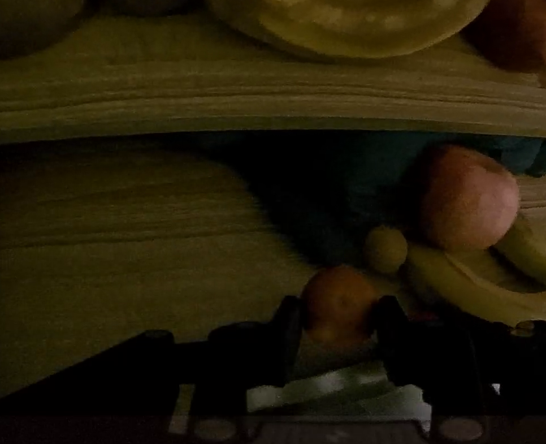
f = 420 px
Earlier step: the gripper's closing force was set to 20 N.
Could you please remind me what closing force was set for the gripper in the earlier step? 20 N
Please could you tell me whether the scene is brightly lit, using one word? No
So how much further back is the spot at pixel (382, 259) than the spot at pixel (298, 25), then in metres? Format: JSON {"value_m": 0.056}
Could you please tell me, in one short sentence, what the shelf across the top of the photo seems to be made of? It seems to be made of wood or a wood-look material.
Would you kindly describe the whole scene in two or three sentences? The photo shows a dimly lit wooden surface with fruit on it, beneath a wood-grain shelf that holds more items. A dark gripper reaches in from the bottom, with a round orange fruit between its fingers. To the right there are a large reddish round fruit, a small round yellowish-brown item and some bananas, with dark cloth-like material behind them.
